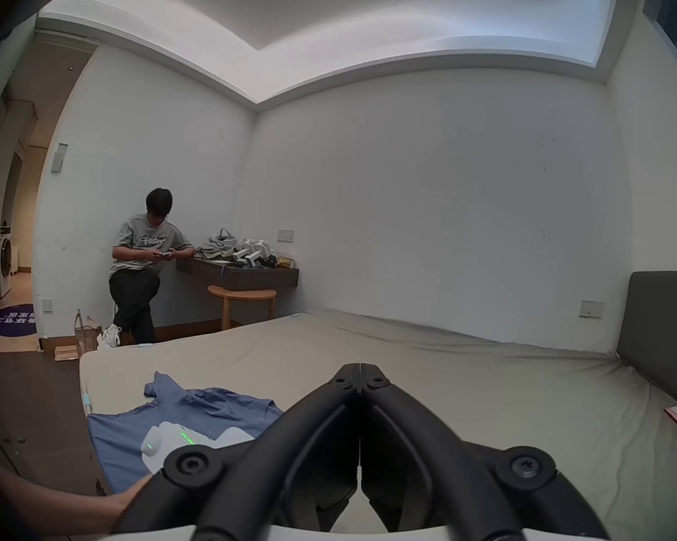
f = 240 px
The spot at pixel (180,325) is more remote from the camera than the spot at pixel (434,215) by 0.58 m.
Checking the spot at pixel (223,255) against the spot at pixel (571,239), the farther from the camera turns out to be the spot at pixel (223,255).
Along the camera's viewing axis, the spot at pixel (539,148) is 0.97 m out.
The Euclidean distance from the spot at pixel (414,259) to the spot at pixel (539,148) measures 1.08 m.
